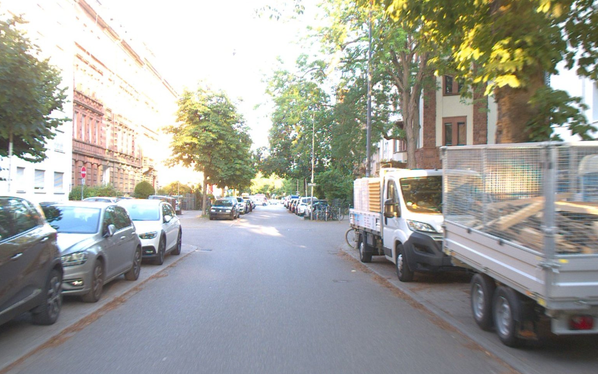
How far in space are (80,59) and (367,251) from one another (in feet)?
124

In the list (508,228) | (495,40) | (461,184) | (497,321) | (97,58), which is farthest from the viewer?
(97,58)

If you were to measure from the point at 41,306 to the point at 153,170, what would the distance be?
6749 centimetres

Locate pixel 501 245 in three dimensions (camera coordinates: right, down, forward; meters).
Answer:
(2.24, 0.62, 6.96)

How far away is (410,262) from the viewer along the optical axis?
11868 mm

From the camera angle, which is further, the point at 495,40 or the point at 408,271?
the point at 408,271

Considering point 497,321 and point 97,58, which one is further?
point 97,58

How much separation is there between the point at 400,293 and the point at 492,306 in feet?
11.3

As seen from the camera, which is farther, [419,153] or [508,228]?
[419,153]

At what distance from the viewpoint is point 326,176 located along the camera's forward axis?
213ft

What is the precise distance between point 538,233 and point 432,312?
309 cm

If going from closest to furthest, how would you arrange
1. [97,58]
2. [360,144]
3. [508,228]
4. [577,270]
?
[577,270] < [508,228] < [360,144] < [97,58]

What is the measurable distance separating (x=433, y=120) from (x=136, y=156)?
33672 mm

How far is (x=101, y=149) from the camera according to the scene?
2104 inches

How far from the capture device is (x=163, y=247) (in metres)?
14.8

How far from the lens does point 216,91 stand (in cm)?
4793

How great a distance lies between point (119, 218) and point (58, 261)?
3415mm

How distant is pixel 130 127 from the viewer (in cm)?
6321

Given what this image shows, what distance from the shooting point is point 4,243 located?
6090mm

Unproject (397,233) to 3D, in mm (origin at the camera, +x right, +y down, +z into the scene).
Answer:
(1992, 888, 12643)

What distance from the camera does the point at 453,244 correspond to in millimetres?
8612

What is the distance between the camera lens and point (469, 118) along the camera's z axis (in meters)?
48.6

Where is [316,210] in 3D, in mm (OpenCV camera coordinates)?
(1340, 1738, 47671)
